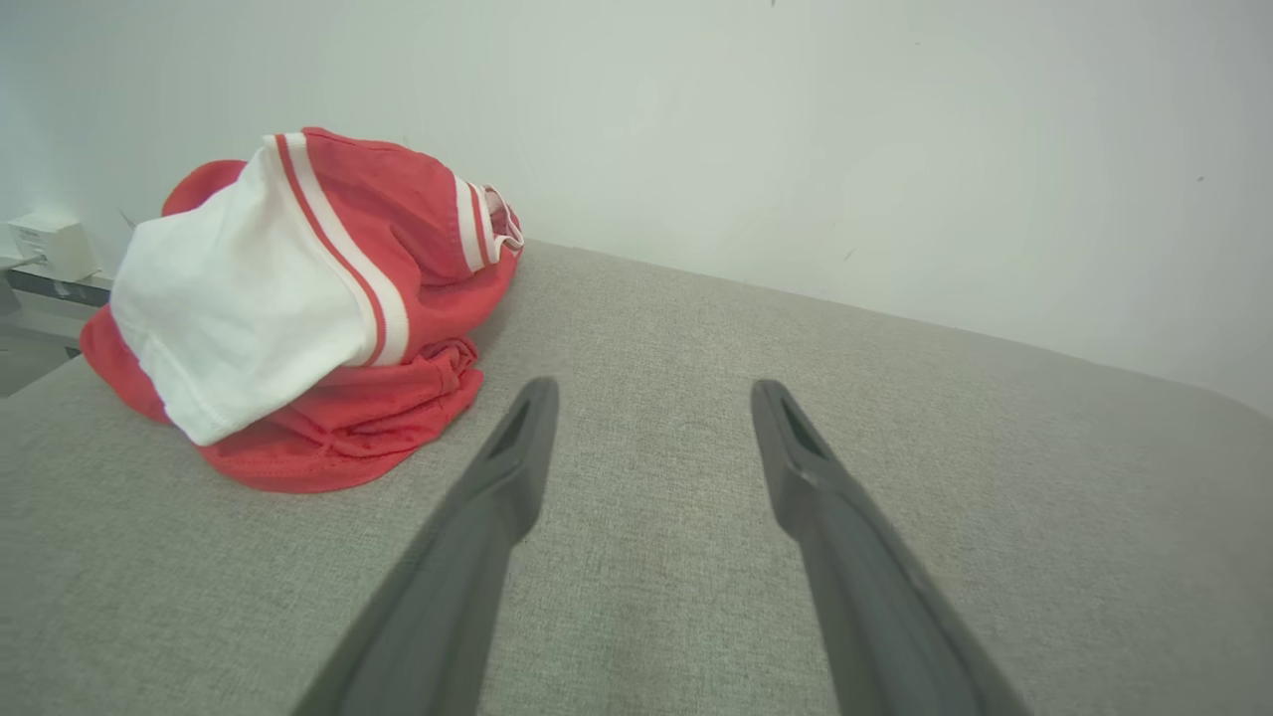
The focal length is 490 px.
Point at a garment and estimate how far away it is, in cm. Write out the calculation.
Position in the image: (320, 267)
Edge pixels: (222, 472), (393, 144)
Apparent span = sqrt((393 - 222)^2 + (472 - 144)^2) = 370 px
Real span ≈ 16.1 cm
Depth = focal length * real span / apparent span = 490 * 16.1 / 370 = 21.3 cm
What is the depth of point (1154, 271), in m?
0.610
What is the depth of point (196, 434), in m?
0.188
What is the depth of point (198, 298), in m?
0.182
